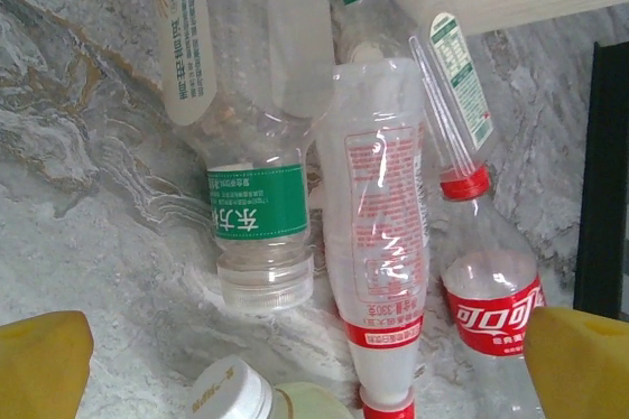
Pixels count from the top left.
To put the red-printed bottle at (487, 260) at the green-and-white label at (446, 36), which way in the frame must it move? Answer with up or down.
up
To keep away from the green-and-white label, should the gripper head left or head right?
left
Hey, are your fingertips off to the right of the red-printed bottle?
no
